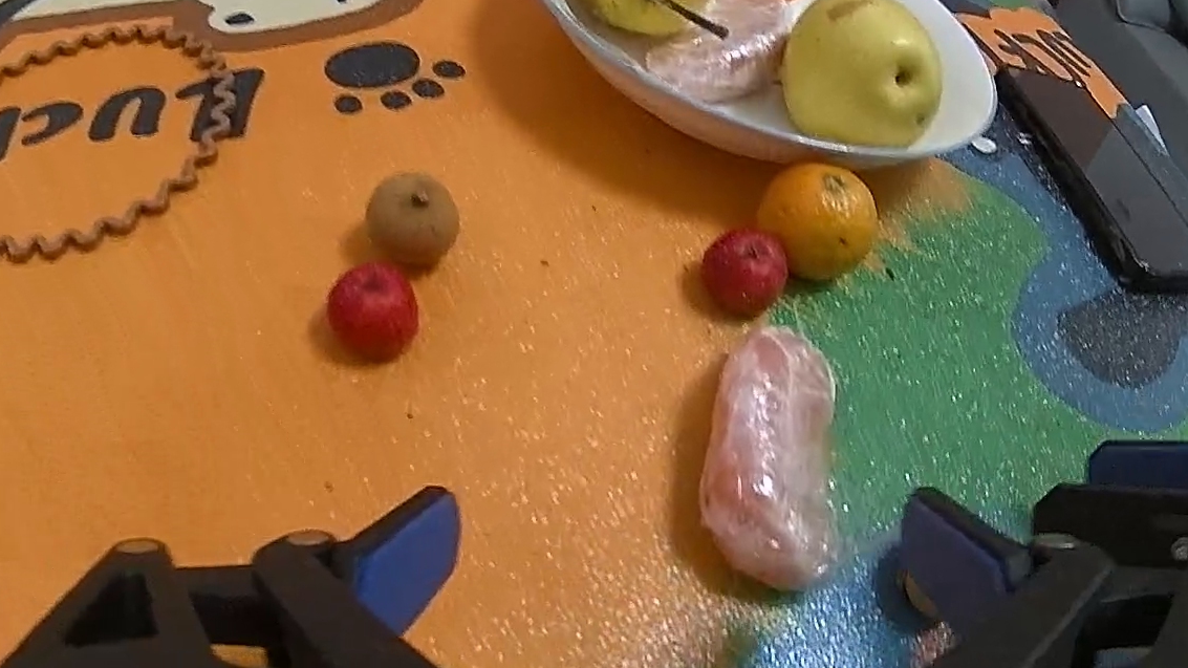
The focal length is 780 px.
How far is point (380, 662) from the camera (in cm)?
6.9
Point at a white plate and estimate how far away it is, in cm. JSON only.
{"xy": [752, 126], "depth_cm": 24.0}
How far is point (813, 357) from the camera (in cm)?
22.0
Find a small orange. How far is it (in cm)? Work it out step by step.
Location: (816, 207)
Opposite edges: (785, 169), (855, 265)
Size in the image = sqrt((855 - 785)^2 + (265 - 169)^2) = 119 px
Real size: about 3.8 cm
Distance = focal length * real size / size in the image = 780 * 3.8 / 119 = 24.9 cm
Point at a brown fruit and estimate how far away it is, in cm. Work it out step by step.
Location: (408, 216)
Opposite edges: (381, 250), (444, 187)
Size in the image = sqrt((444 - 381)^2 + (250 - 187)^2) = 89 px
Real size: about 2.5 cm
Distance = focal length * real size / size in the image = 780 * 2.5 / 89 = 21.9 cm
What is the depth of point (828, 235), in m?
0.24
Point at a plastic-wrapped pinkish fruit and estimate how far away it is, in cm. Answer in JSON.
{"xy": [770, 448], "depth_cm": 18.9}
